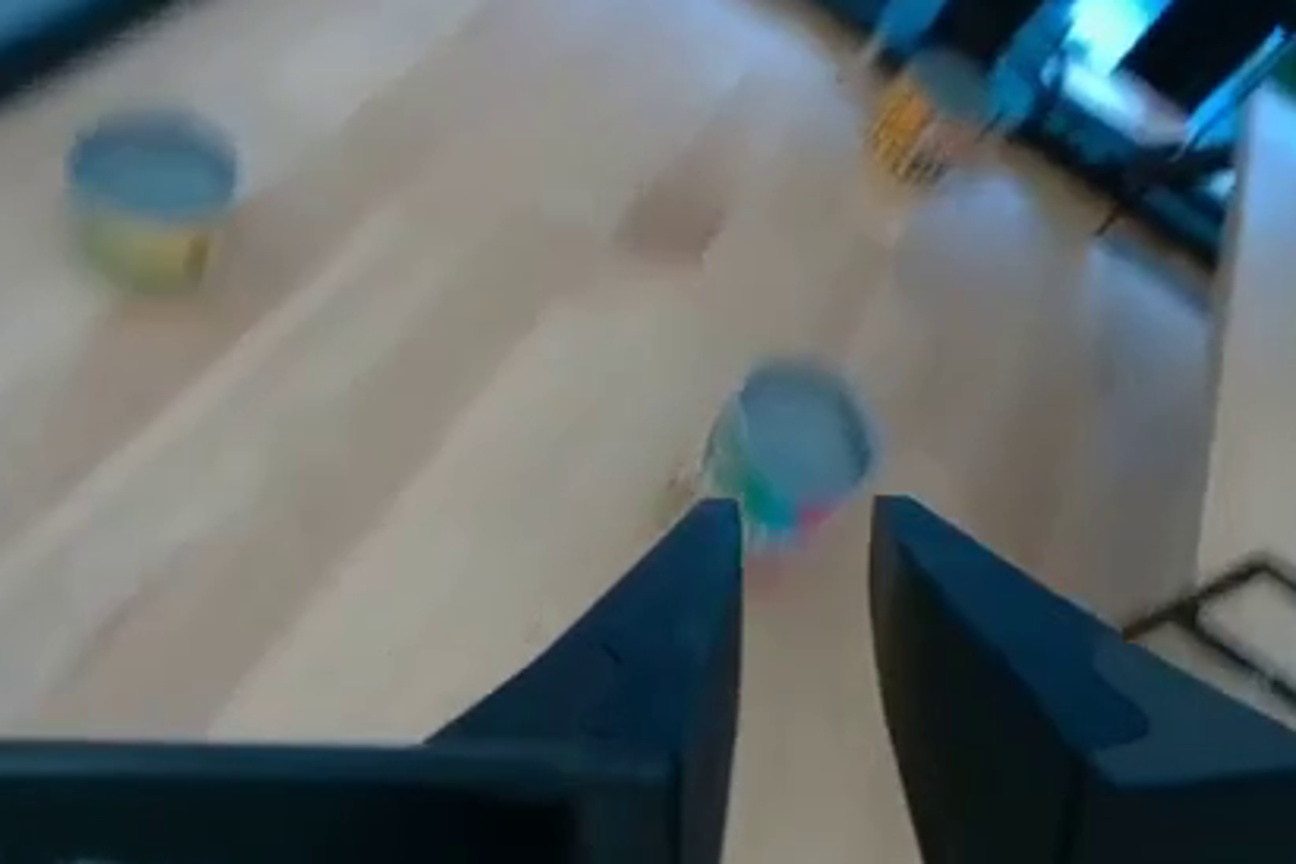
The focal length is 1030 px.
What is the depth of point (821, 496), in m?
0.400
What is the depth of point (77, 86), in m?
0.464
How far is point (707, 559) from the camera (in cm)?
8.7
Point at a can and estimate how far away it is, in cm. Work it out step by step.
Position in the image: (149, 162)
Edge pixels: (154, 111), (154, 291)
Size in pixels = 291 - 111 = 180 px
Real size ~ 7.8 cm
Depth = focal length * real size / size in pixels = 1030 * 7.8 / 180 = 44.6 cm
